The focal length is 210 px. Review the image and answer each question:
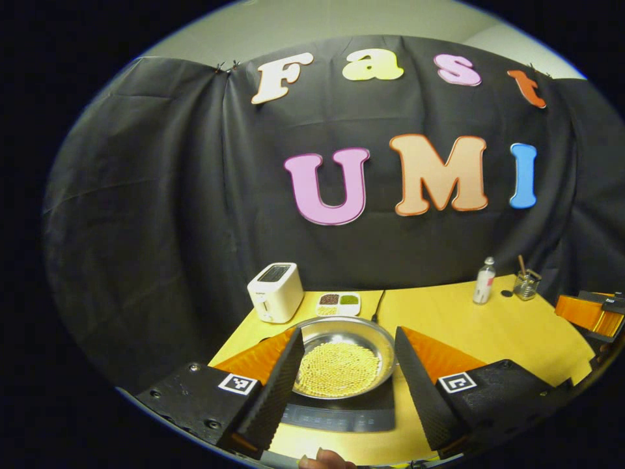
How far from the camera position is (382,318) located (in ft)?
1.987

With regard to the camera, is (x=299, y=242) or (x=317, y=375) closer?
(x=317, y=375)

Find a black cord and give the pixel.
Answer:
(375, 315)

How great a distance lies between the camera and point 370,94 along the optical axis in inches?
21.38

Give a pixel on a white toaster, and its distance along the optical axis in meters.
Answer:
(275, 292), 0.614 meters

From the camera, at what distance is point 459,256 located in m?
0.647

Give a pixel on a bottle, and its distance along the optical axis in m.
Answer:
(484, 279), 0.488 m

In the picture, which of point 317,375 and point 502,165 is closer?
point 317,375

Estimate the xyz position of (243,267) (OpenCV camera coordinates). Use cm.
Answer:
(-31.4, 16.4, 89.5)

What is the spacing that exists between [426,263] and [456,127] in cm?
58.3

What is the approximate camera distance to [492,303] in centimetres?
49.5

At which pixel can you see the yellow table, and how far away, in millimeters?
(503, 332), 349 millimeters

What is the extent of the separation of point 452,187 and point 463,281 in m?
0.452

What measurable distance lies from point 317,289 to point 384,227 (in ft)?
1.348

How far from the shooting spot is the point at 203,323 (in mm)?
761

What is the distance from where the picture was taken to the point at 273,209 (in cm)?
79.7

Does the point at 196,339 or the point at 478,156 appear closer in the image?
the point at 478,156

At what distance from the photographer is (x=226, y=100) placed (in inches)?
28.41

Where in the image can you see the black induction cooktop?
[337, 416]

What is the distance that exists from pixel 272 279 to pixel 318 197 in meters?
0.359

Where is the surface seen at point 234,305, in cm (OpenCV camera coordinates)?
(-39.2, 38.2, 91.6)

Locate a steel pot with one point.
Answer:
[347,339]

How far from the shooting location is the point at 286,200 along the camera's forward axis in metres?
0.770
